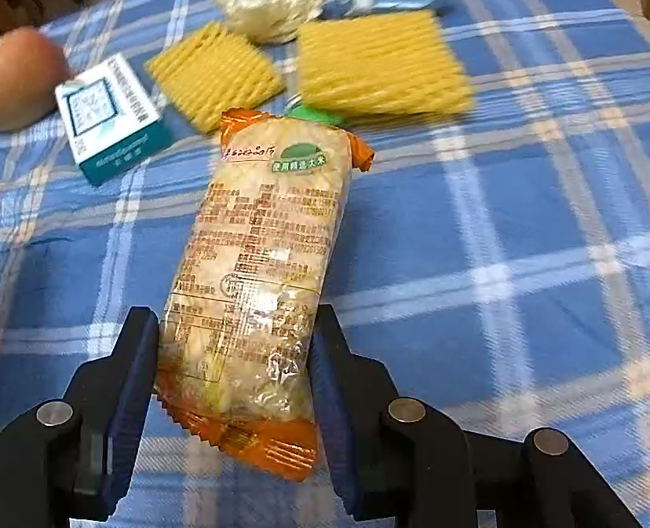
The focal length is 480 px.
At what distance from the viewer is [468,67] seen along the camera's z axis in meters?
0.229

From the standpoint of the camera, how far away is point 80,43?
328mm

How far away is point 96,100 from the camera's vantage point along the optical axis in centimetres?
24.1

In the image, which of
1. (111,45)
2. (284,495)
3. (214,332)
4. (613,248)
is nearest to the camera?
(214,332)

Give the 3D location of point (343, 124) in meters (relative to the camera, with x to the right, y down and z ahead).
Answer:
(0.010, -0.064, 0.220)

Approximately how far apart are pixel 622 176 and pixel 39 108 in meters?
0.329

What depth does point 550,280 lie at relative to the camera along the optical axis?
16.5 centimetres

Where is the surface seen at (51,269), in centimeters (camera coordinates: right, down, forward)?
(-13.0, 0.6, 20.7)

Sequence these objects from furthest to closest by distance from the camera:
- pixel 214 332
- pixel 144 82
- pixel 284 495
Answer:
pixel 144 82, pixel 284 495, pixel 214 332

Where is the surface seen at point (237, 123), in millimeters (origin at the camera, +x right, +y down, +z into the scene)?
(-27, -44, 146)

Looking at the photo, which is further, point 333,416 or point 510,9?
point 510,9

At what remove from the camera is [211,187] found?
0.136 m

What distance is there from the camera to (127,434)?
8.1 centimetres

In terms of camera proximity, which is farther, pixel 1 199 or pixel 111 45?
pixel 111 45

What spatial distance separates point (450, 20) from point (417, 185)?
127 millimetres

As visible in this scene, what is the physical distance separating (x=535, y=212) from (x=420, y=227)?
48mm

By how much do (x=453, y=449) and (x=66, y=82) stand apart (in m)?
0.296

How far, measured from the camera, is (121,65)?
0.259m

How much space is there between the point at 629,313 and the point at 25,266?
0.878 ft

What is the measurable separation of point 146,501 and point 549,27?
0.992ft

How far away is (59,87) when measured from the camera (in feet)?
0.846

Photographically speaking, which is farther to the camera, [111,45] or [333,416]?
[111,45]

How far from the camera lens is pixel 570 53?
0.732 ft
